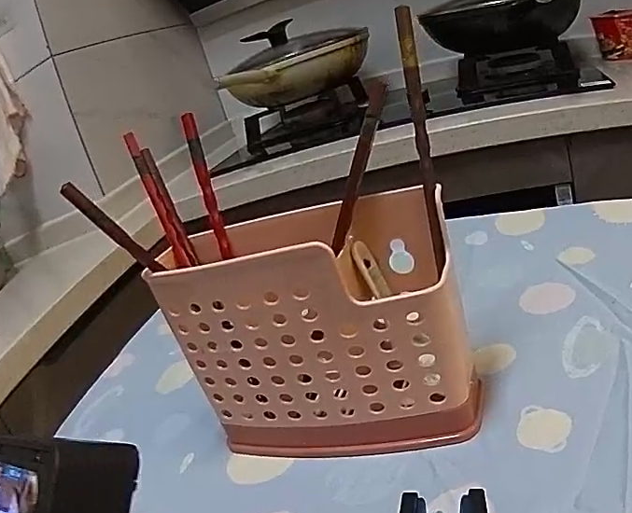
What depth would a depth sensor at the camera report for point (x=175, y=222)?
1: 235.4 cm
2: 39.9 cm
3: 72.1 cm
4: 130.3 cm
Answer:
2
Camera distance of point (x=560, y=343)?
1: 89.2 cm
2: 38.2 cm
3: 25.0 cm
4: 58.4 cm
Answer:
2
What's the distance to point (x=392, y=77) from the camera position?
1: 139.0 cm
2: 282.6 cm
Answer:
1
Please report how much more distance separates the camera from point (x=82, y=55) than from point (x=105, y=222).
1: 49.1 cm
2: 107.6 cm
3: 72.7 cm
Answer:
3
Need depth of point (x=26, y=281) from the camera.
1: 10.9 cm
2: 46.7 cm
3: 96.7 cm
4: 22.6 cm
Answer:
3
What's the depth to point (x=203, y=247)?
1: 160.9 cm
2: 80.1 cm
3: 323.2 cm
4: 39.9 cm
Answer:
4
